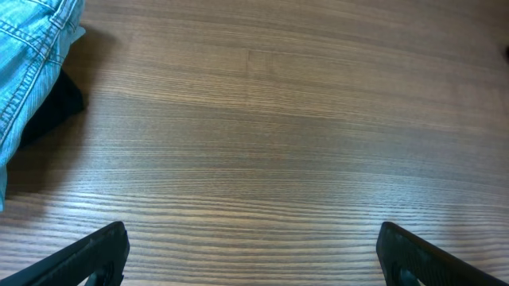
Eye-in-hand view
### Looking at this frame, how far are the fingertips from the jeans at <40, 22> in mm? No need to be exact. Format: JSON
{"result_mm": 309}

